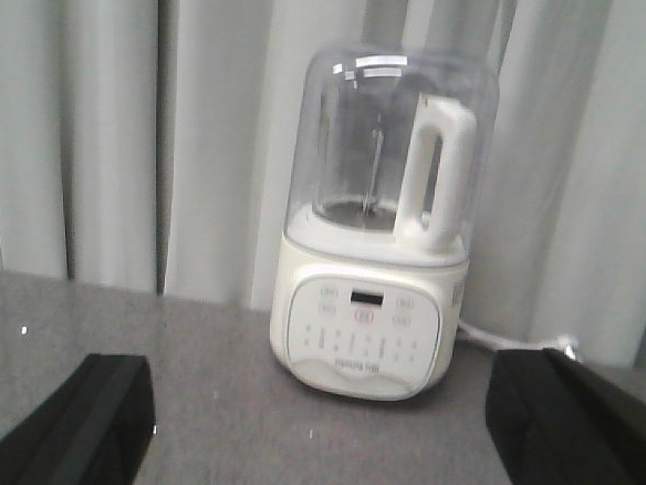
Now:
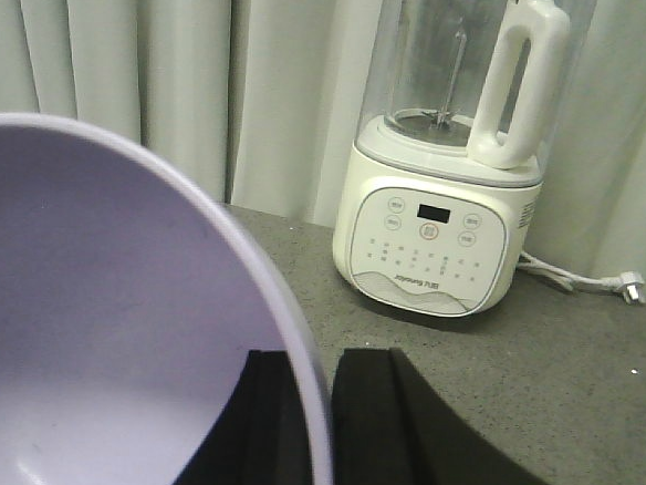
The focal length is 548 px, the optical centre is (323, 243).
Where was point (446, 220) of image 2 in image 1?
[380, 304]
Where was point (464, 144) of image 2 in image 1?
[390, 230]
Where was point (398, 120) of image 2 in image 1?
[326, 209]
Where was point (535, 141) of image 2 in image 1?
[457, 225]
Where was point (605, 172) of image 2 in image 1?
[528, 243]
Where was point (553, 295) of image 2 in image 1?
[494, 364]
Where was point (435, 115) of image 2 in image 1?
[361, 204]
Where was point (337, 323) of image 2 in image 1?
[281, 417]
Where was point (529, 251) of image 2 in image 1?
[468, 323]
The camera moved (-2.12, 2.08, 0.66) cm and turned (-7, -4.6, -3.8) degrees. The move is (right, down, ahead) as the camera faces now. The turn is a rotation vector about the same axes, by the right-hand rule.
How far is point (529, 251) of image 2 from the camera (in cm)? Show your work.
Same point in image 1: (468, 323)
Lens distortion: small
Corrected for the turn = (468, 323) rotated by (7, 4.6, 3.8) degrees = (511, 268)
Disparity in x = 511 − 529 = -18 px
Pixels from centre = 511 − 323 = 188 px
Depth = (focal length × move right − pixels from centre × move ahead) ÷ disparity = (548 × (-2.12) − 188 × 0.66) ÷ (-18) = (-1161.76 − 124.08) ÷ (-18) = -1285.84 ÷ (-18) = 71.4 cm
